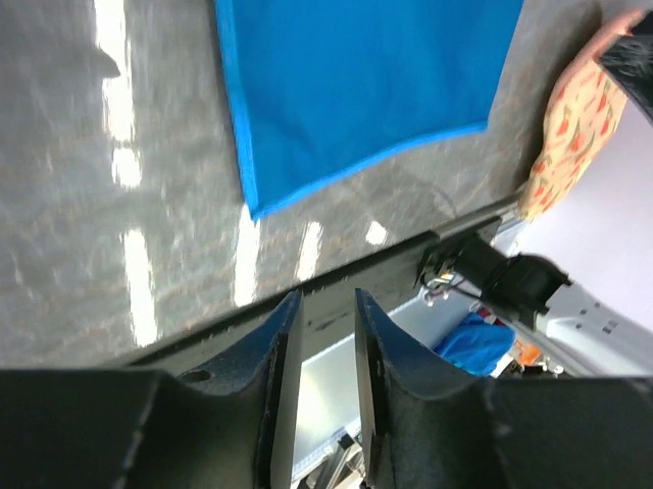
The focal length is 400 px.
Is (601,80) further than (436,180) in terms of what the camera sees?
Yes

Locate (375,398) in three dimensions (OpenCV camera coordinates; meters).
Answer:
(0.009, 0.032, 0.083)

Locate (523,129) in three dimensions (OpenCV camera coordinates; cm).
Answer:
(24.0, -14.6, 49.8)

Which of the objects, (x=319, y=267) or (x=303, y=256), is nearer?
(x=303, y=256)

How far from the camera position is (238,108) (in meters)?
0.207

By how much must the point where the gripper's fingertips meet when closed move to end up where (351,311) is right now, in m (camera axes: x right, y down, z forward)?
(0.024, 0.057, 0.318)

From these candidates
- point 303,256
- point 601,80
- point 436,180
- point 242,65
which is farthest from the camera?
point 601,80

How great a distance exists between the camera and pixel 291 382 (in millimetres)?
108

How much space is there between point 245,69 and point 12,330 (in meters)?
0.180

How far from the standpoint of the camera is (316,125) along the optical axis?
0.841 ft

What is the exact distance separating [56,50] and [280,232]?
0.177 metres

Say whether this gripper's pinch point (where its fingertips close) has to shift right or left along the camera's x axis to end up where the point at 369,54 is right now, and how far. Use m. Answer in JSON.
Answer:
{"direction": "right", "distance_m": 0.025}

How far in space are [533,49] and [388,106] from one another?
209 mm

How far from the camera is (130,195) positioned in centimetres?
20.3

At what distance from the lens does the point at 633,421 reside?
0.031 metres

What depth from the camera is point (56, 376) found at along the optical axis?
1.31 inches

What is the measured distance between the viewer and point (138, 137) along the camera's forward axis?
0.188m

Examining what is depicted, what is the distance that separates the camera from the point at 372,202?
36.3cm

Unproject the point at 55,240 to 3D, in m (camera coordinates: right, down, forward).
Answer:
(-0.134, -0.003, 0.191)

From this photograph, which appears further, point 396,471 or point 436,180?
point 436,180

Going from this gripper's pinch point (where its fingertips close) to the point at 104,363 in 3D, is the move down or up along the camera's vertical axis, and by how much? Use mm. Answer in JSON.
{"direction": "down", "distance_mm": 58}

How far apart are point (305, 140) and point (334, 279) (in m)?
0.180

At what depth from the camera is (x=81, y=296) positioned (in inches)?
8.63

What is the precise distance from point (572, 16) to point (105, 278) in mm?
488

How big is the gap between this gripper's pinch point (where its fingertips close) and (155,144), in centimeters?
11.9

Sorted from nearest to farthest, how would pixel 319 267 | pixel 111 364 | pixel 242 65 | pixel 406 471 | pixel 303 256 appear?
1. pixel 406 471
2. pixel 242 65
3. pixel 111 364
4. pixel 303 256
5. pixel 319 267

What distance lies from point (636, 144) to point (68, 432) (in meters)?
0.815
